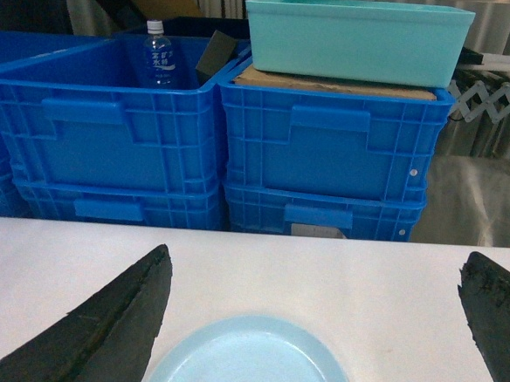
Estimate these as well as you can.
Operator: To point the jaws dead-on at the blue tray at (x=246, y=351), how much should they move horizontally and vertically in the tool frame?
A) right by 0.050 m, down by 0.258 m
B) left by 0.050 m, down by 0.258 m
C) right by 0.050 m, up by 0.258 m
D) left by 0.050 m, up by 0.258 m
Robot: B)
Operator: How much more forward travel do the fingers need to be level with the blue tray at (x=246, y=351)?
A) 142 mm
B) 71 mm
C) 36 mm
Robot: A)
